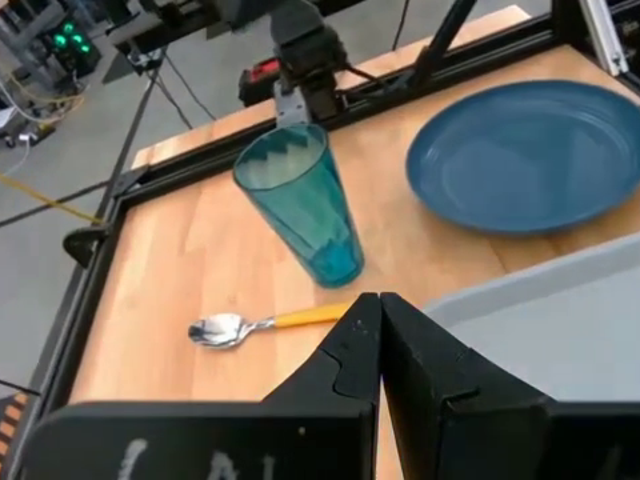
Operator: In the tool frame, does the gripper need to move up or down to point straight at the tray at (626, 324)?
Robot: Down.
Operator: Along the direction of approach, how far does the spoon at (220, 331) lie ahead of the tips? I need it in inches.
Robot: 11.8 inches.
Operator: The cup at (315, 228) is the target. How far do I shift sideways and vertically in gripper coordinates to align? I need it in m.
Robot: 0.034 metres to the left, then 0.063 metres down.
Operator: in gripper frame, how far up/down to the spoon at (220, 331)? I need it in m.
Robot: 0.185 metres down.
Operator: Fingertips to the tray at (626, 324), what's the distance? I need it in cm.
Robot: 31.8 centimetres.
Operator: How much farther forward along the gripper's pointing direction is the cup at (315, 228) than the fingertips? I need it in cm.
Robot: 27.2 centimetres.
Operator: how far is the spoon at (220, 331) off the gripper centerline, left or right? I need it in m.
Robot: 0.138 metres to the left.
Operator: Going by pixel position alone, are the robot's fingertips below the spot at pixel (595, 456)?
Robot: No.
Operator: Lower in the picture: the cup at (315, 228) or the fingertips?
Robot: The fingertips.
